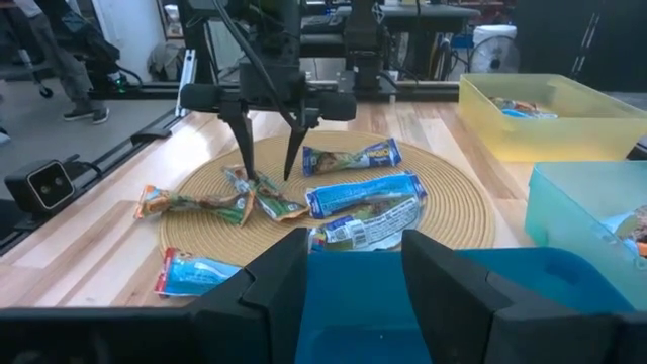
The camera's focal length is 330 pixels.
[request] How far does the camera sit from the spot at pixel (346, 290), in cm?
[reply] The spot at pixel (346, 290) sits about 22.7 centimetres away.
[request] How far does the camera sit from the spot at pixel (176, 70), in cm?
[reply] The spot at pixel (176, 70) sits about 349.1 centimetres away.
[request] How far does the camera sit from the spot at pixel (334, 254), in cm?
[reply] The spot at pixel (334, 254) sits about 22.0 centimetres away.
[request] How far does the camera sit from the spot at pixel (358, 74), in cm?
[reply] The spot at pixel (358, 74) sits about 70.7 centimetres away.
[request] How far does the camera sit from the spot at pixel (446, 160), in cm?
[reply] The spot at pixel (446, 160) sits about 46.1 centimetres away.
[request] How far does the camera sit from the spot at pixel (283, 189), in cm?
[reply] The spot at pixel (283, 189) sits about 40.8 centimetres away.
[request] distance the spot at pixel (358, 74) and the spot at pixel (283, 189)
Report lengths in cm.
[reply] Just about 40.4 centimetres.
[request] Is the gap between the camera and the spot at pixel (167, 68) smaller than 800 centimetres? Return a boolean.
[reply] True
